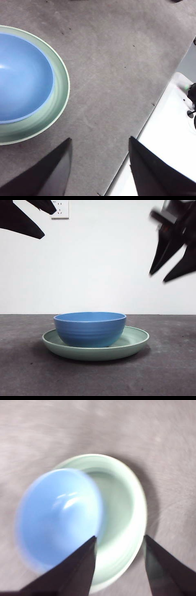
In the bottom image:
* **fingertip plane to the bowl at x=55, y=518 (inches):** 6.2
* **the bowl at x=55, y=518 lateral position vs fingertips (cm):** left 10.2
